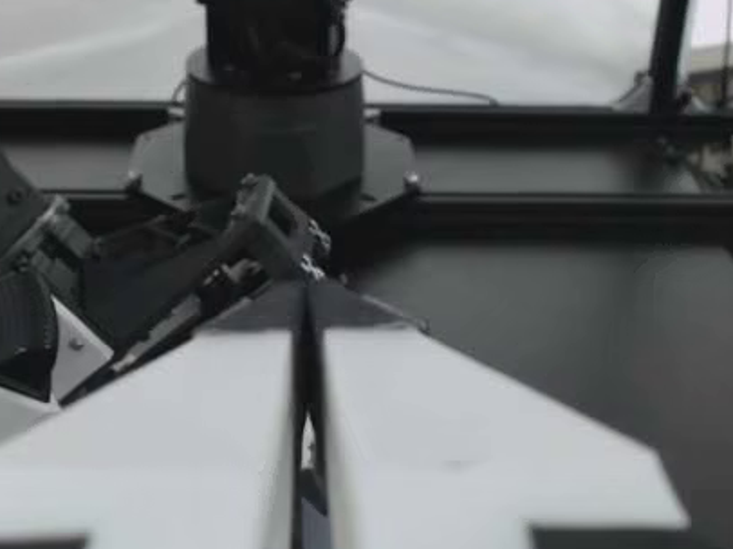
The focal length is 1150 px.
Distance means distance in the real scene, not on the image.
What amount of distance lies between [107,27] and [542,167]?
1.299 ft

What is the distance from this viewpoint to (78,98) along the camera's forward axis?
96.3 cm

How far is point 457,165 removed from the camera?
0.848 metres

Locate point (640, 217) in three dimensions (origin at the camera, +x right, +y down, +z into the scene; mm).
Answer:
(182, -38, 776)

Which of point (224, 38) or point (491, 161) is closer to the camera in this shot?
point (224, 38)

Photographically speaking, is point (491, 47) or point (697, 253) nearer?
point (697, 253)

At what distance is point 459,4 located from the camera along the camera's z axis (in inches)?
36.29

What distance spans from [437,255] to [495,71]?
273mm

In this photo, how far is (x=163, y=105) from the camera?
894 millimetres

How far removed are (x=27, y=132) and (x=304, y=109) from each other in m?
0.289

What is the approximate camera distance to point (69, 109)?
2.914 feet

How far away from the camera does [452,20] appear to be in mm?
931

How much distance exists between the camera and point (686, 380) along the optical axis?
625 mm

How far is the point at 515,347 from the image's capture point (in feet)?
2.122

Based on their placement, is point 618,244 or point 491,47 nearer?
point 618,244

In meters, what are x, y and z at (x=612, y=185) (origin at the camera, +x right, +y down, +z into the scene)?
(0.175, -0.064, 0.827)

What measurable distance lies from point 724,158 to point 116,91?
0.497 meters

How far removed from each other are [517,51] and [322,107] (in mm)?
287

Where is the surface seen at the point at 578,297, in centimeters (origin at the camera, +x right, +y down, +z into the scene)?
(12.7, 1.3, 69.5)

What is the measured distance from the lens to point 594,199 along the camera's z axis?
30.36 inches

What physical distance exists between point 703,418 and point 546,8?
428 millimetres
